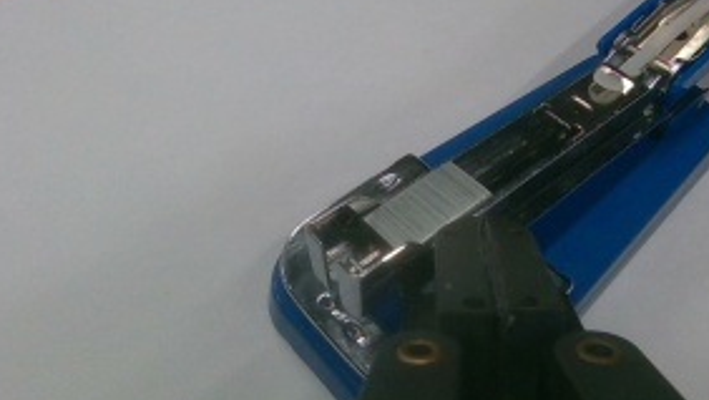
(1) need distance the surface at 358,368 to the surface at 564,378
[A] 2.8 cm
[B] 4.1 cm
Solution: [B]
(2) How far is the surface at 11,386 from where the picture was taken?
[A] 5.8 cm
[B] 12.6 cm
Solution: [B]
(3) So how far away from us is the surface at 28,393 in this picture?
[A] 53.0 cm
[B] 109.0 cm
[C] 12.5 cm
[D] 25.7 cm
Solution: [C]
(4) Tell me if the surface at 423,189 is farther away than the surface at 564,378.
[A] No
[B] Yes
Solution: [B]
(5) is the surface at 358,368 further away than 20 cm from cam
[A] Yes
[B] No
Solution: [B]
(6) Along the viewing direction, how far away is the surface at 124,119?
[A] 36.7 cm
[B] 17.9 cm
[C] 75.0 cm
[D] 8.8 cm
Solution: [B]
